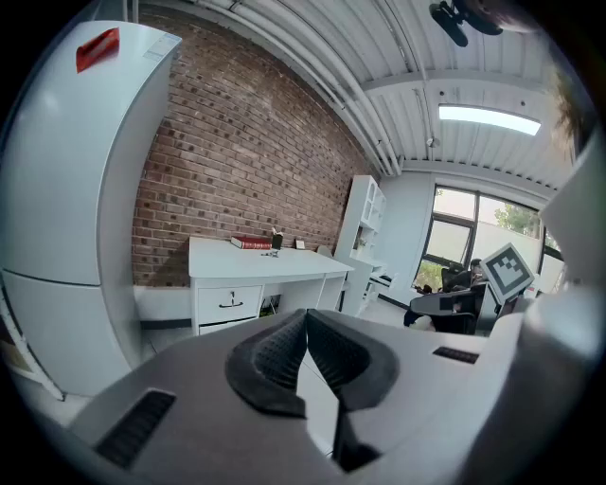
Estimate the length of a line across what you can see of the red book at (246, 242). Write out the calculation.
Actual size ≈ 29.1 cm
Edge pixels: (231, 241), (270, 245)
Size in the image = √((270 − 231)² + (245 − 241)²) = 39 px
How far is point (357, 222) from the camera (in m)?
1.79
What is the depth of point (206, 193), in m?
0.84
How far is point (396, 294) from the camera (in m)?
2.38
